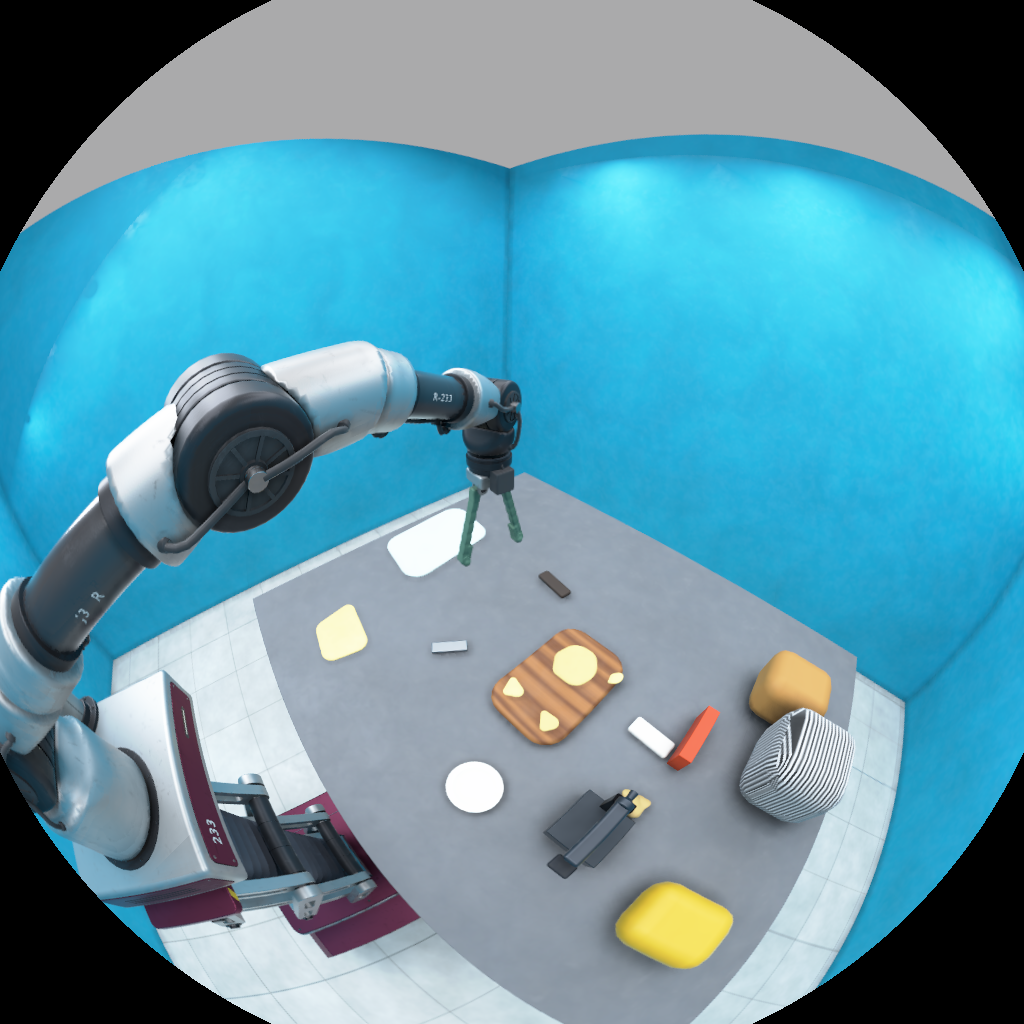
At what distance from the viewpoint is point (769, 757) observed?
344 millimetres

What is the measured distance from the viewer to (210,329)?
3.312 feet

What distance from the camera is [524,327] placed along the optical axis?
216.9 centimetres

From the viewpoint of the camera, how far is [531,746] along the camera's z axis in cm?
52.3

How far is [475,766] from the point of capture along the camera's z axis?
481 millimetres

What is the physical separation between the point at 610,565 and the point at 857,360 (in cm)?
145.8

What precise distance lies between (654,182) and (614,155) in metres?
0.331

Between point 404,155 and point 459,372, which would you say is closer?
point 459,372

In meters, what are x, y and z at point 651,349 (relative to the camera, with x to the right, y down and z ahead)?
(0.756, -0.881, 1.599)

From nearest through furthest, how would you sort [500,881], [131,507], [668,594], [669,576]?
[131,507] → [500,881] → [668,594] → [669,576]

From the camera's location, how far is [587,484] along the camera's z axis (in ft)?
7.675

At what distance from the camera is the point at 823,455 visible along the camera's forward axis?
1.110m

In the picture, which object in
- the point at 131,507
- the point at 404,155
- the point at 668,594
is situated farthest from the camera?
the point at 404,155

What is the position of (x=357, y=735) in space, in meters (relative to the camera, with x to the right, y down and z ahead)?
(-0.298, 0.431, 0.512)

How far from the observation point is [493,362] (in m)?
2.359

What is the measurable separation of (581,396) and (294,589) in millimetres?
1914

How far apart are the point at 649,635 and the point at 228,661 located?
1985mm

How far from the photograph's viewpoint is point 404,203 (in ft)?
4.351

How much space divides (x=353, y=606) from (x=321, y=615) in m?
0.092

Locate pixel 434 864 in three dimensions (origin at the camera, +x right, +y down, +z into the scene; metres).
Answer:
(-0.124, 0.562, 0.324)

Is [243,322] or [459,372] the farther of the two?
[243,322]

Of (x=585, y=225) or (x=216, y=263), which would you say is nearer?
(x=216, y=263)

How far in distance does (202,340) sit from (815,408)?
113.95 inches
